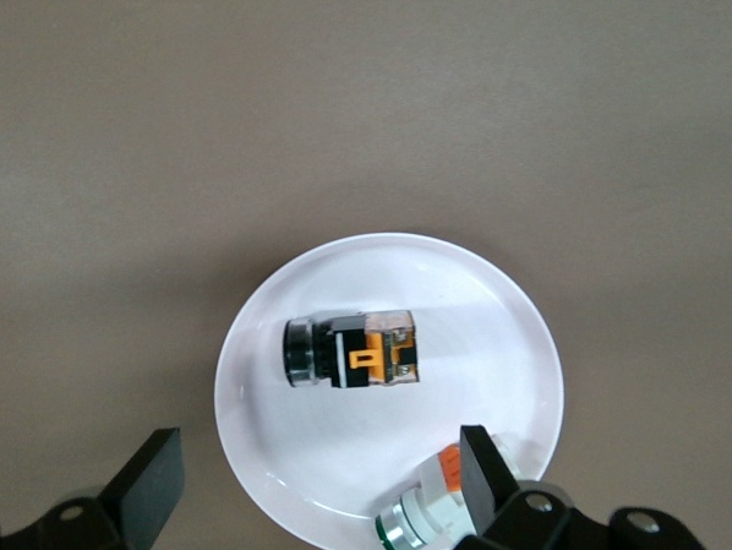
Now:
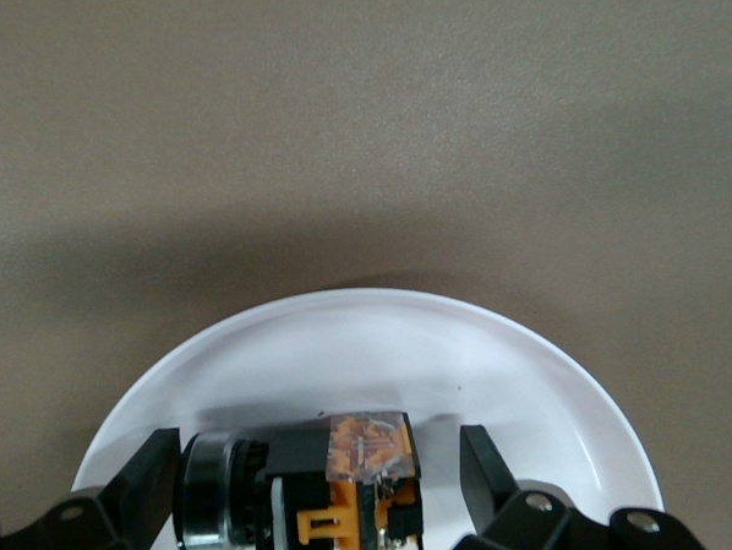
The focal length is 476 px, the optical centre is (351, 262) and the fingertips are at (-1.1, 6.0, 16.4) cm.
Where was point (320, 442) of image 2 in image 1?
[360, 319]
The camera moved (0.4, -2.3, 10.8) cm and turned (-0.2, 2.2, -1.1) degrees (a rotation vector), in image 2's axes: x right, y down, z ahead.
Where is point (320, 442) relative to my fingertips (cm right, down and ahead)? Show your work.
Same point in image 1: (360, 319)
Lens distortion: small
Corrected for the turn = (360, 319) rotated by (0.2, -2.2, 1.1) degrees = (341, 317)
Disparity in y = 317 − 442 = -125 px
Pixels from centre = 317 − 262 = 55 px
Depth = (focal length × move down − pixels from centre × move ahead) / disparity = (476 × (-2.3) − 55 × 10.8) / (-125) = (-1094.8 − 594) / (-125) = -1688.8 / (-125) = 13.5 cm
Right of the camera = (x − centre x) × depth / focal length = (320 − 351) × 13.5 / 476 = -0.9 cm
Down from the camera = (y − centre y) × depth / focal length = (442 − 262) × 13.5 / 476 = 5.1 cm
Offset = (right, down, depth) − fingertips = (-0.9, 5.1, 13.5) − (-1.1, 6.0, 16.4) = (0.2, -0.9, -2.9) cm
Between the fingers? maybe
